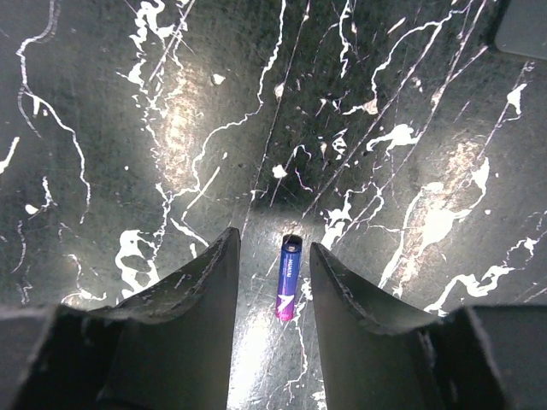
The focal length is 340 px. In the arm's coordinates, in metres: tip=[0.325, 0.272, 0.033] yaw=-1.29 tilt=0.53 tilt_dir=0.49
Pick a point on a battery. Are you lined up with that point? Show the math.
Battery: at (291, 248)
Where the gripper would land: (278, 231)
Gap right in the image ~ 0.008 m
Gap up in the image ~ -0.006 m
Image right, in the arm's axes = (cos(yaw), sin(yaw)) = (cos(-1.29), sin(-1.29)) = (0.277, -0.961)
Image up, in the arm's axes = (-sin(yaw), cos(yaw)) = (0.961, 0.277)
Move = gap right * image right + gap up * image up = 0.008 * (0.277, -0.961) + (-0.006) * (0.961, 0.277) = (-0.004, -0.009) m
Target = tip + move = (0.325, 0.272) + (-0.004, -0.009) = (0.321, 0.263) m
Length of the move = sqrt((-0.004)**2 + (-0.009)**2) = 0.010 m
Lined up (within 0.02 m)? 0.010 < 0.02, so yes
